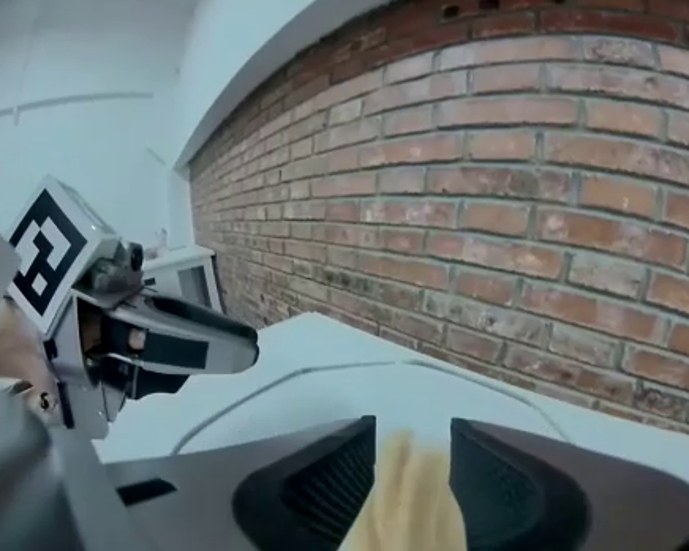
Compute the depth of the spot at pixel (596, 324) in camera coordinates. 22.4 cm
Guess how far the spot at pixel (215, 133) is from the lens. 132.1 cm
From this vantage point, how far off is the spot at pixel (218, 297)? 170.4 cm
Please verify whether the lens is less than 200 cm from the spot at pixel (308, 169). Yes
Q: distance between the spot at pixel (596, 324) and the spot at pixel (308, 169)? 75.1 cm
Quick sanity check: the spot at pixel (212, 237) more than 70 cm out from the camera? Yes
